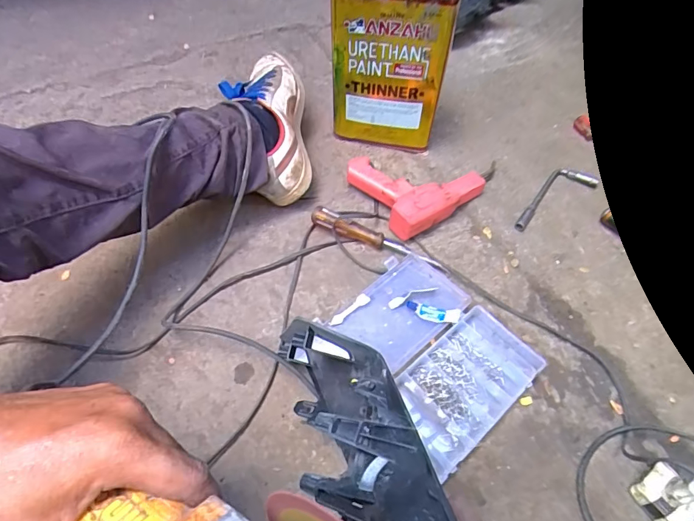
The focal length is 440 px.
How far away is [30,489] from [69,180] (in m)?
0.31

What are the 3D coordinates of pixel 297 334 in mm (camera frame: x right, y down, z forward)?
(-46, 68, 406)

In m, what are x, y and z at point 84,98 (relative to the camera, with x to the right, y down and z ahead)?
(-0.480, -0.295, 0.807)

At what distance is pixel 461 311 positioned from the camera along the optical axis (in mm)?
558

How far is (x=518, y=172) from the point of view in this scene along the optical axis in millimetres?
736

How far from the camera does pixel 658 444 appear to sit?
507 millimetres

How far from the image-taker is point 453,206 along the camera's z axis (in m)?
0.65

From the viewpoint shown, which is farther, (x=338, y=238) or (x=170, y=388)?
(x=338, y=238)

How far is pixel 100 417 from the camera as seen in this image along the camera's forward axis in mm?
227

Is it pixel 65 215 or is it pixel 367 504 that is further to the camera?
pixel 65 215

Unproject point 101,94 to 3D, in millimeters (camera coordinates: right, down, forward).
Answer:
(-451, -305, 809)

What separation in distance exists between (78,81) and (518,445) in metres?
0.94

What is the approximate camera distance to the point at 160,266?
23.67 inches

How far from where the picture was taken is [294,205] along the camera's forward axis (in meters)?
0.67

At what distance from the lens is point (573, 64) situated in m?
0.95

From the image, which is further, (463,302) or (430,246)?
(430,246)

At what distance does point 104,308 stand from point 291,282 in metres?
0.24

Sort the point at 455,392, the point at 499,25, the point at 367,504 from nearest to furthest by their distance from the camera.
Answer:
1. the point at 367,504
2. the point at 455,392
3. the point at 499,25

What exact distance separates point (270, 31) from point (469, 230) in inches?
24.38

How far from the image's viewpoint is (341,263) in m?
0.61

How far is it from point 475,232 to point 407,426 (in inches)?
16.91

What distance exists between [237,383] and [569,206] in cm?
56.8

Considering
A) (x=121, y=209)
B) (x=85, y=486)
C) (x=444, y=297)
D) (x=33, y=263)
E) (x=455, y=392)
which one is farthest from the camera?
(x=444, y=297)
